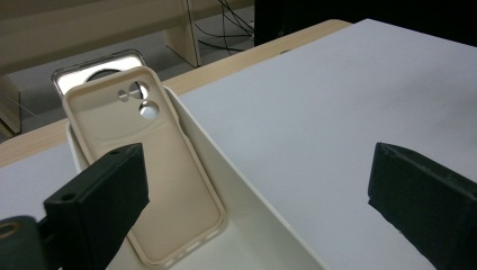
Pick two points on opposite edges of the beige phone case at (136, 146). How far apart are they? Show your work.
Physical size ≈ 17.2 cm
Edges: (102, 77), (189, 251)
Size in pixels = sqrt((189 - 102)^2 + (251 - 77)^2) = 195 px
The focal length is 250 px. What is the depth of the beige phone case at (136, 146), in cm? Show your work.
Depth = focal length * physical size / size in pixels = 250 * 17.2 / 195 = 22.1 cm
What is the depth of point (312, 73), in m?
0.434
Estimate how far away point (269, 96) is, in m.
0.391
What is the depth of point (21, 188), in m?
0.286
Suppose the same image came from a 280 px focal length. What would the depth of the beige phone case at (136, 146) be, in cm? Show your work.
Depth = focal length * physical size / size in pixels = 280 * 17.2 / 195 = 24.7 cm
